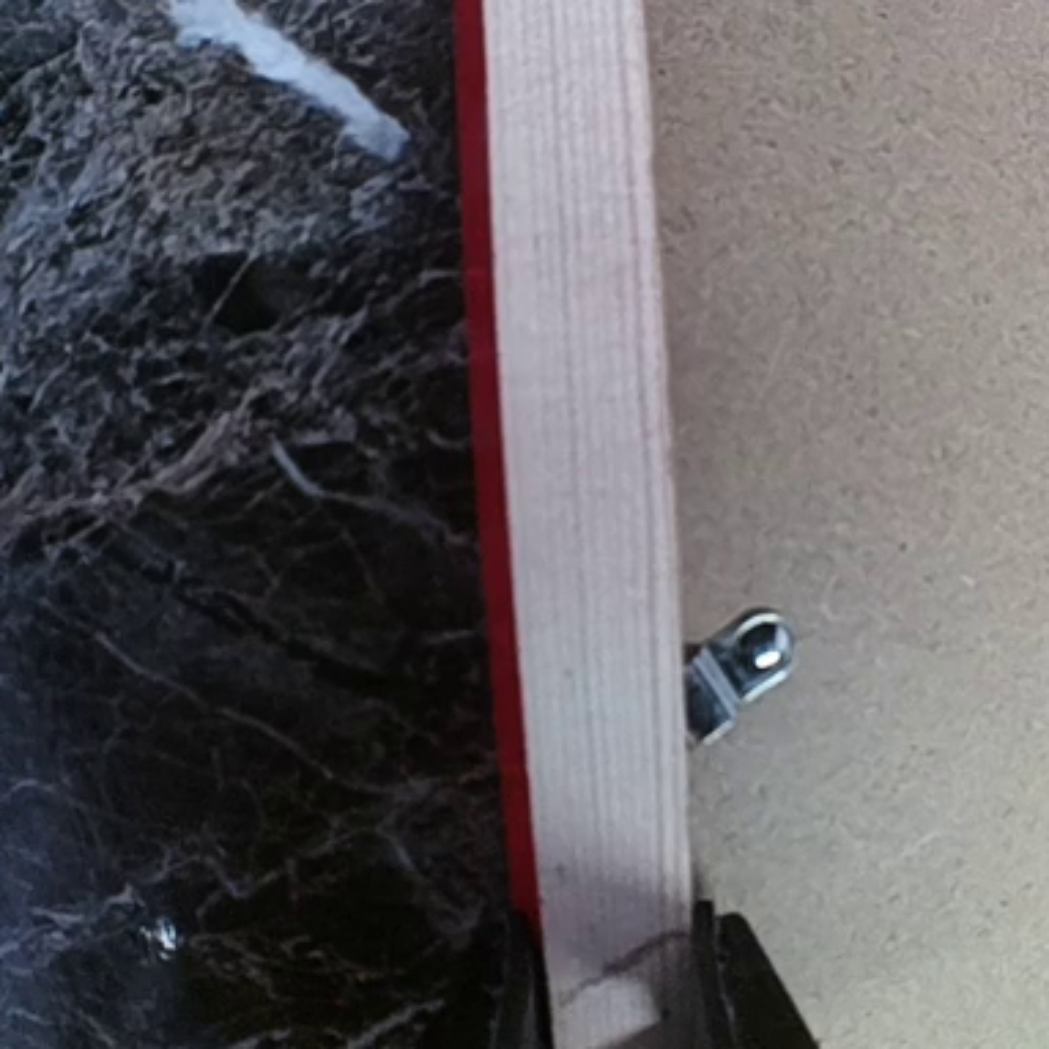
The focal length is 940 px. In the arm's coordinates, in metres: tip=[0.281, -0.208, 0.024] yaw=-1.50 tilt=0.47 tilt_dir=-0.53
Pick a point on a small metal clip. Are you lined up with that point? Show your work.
Small metal clip: at (740, 661)
Going straight down, the gripper lands at: (593, 918)
Gap right in the image ≈ 0.018 m
Gap up in the image ≈ 0.030 m
Image right, in the arm's axes = (cos(yaw), sin(yaw)) = (cos(-1.50), sin(-1.50)) = (0.071, -0.997)
Image up, in the arm's axes = (-sin(yaw), cos(yaw)) = (0.997, 0.071)
Move = gap right · image right + gap up · image up = 0.018 · (0.071, -0.997) + 0.030 · (0.997, 0.071) = (0.031, -0.016) m
New position = tip + move = (0.281, -0.208) + (0.031, -0.016) = (0.312, -0.224) m
Length of the move = √(0.031² + (-0.016)²) = 0.035 m
Lined up (within 0.02 m)? 0.035 ≥ 0.02, so no
